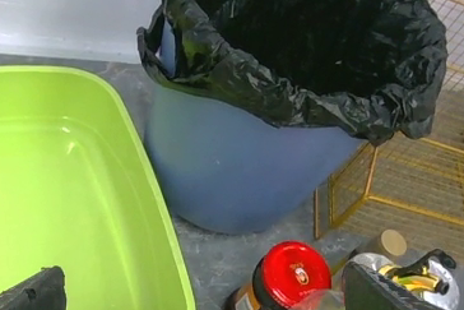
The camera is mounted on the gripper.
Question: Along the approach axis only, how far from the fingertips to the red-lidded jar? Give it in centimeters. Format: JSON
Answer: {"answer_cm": 16.8}

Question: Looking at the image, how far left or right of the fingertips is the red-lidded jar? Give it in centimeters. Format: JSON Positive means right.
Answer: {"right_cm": 7.6}

